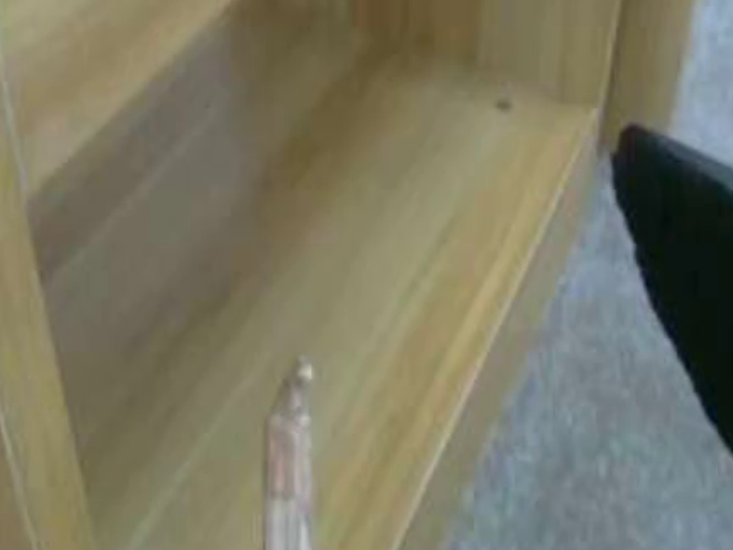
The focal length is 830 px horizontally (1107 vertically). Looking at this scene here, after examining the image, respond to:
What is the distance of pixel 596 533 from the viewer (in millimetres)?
618

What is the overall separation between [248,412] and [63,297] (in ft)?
0.56

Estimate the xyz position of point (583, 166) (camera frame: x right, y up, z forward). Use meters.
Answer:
(0.181, 0.072, 0.744)

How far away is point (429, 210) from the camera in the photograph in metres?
0.68

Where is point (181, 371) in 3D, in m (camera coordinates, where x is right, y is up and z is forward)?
(-0.133, -0.051, 0.585)

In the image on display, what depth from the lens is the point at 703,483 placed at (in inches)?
25.19

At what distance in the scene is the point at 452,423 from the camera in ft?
1.83

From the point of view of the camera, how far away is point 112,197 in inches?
27.01

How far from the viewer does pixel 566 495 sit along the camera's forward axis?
636 mm

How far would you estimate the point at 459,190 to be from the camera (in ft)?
2.27

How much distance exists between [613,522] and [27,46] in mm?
558

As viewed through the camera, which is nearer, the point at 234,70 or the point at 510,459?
the point at 510,459

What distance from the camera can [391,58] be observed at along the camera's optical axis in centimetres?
77.5

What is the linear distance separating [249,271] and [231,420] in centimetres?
11.2

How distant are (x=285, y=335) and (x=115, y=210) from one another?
0.18 m

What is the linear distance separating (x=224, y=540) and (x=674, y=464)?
33.6 centimetres

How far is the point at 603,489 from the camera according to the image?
637mm

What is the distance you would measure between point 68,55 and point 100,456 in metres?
0.43

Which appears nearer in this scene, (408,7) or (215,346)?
(215,346)

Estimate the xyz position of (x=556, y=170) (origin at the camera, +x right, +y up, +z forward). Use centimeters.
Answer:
(15.1, 6.7, 70.4)
